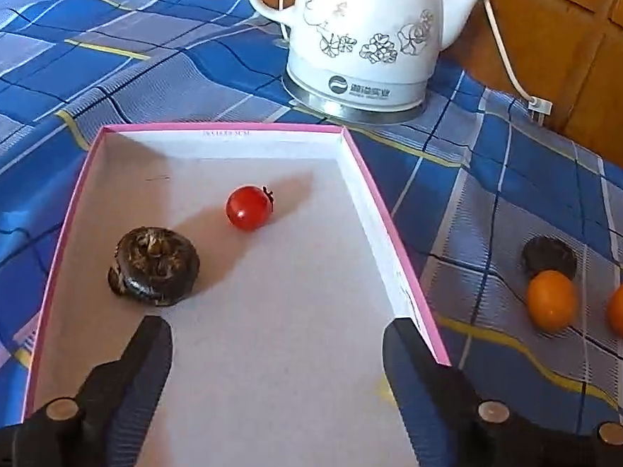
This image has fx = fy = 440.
From the camera's view, which side of the cherry tomato at pixel (249, 206) should you push, left or right, to slide it away from the kettle? Answer: right
If the kettle and the cherry tomato at pixel (249, 206) swapped places, would the kettle end up farther left in the picture? Answer: yes
When handing tools across in bottom-to-top image order, which of the kettle or the cherry tomato at pixel (249, 206) passes over last? Answer: the kettle
If the image is covered over from the top downward, is the cherry tomato at pixel (249, 206) hidden before the kettle? Answer: no
